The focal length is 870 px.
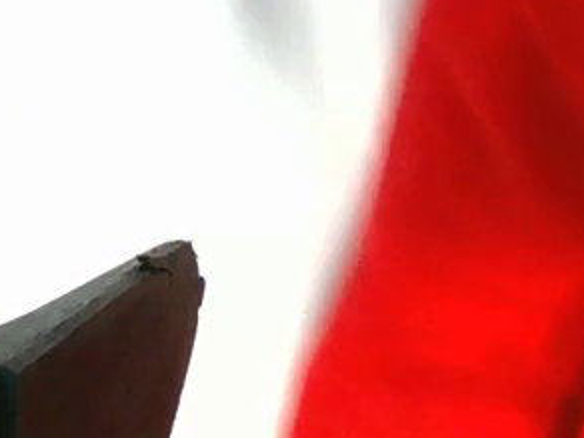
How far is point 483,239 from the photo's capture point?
0.171 meters

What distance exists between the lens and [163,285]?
0.135 meters

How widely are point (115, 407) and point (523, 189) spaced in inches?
3.27

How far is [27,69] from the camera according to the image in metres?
0.226

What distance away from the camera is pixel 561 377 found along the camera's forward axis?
0.178 metres

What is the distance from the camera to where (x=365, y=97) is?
0.601 ft

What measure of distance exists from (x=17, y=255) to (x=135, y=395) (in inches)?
6.19

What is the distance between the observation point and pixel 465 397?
0.638 ft

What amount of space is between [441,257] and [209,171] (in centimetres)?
6.6

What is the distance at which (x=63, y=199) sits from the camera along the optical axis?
0.247 m

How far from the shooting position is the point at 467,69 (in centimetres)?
15.5

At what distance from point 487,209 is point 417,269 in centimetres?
2.4

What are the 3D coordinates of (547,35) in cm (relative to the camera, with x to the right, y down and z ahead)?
(4.4, -3.2, 14.3)

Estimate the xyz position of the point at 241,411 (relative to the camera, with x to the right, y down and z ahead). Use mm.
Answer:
(-13, 56, 266)

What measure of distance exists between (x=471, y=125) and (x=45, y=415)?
9.2 centimetres

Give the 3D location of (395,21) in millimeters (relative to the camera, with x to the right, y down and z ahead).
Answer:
(21, -39, 169)

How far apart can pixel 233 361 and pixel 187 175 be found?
6.2 cm

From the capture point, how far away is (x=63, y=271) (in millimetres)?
265
